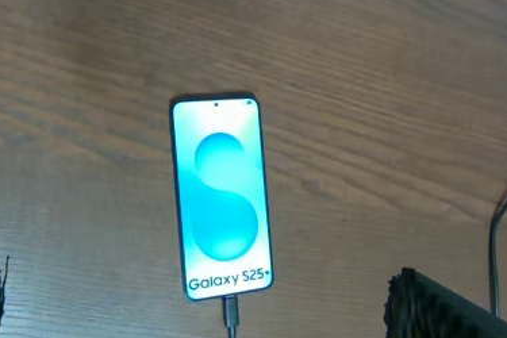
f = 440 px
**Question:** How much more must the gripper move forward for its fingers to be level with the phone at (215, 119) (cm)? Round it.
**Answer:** 26

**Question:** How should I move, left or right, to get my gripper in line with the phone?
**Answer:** right

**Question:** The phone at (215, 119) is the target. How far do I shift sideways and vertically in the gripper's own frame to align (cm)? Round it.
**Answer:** 2 to the right, 7 down

